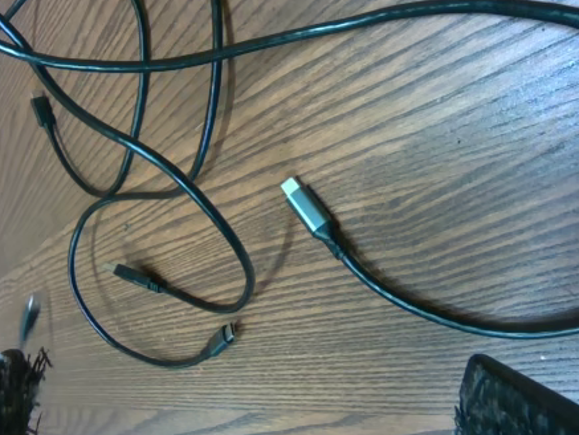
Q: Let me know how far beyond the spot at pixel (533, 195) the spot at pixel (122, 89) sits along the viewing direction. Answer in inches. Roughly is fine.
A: 5 inches.
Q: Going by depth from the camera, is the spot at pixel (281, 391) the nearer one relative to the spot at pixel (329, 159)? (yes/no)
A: No.
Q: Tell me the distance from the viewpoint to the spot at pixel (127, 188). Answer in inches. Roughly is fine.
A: 11 inches.
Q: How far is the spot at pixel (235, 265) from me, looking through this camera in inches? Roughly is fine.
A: 9 inches.
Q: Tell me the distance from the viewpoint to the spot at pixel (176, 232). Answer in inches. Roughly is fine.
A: 10 inches.
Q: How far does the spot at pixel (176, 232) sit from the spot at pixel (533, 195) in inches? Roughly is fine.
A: 8 inches.
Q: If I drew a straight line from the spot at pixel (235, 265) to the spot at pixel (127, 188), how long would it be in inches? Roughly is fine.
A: 4 inches.
